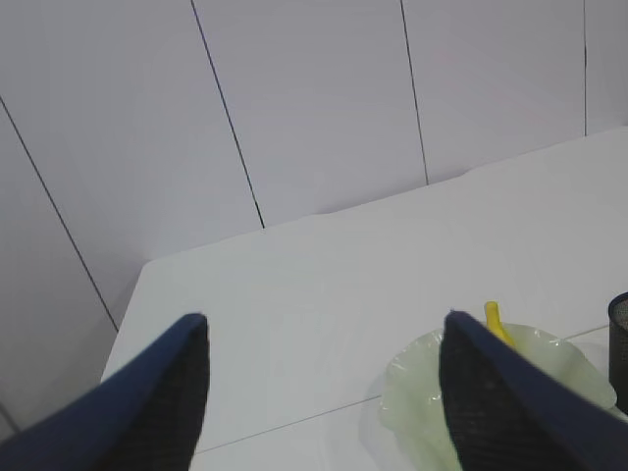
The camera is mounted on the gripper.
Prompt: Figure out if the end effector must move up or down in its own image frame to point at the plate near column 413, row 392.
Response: Down.

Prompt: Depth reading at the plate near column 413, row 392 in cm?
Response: 52.1cm.

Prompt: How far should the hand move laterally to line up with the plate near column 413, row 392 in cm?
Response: Right: 10.2cm.

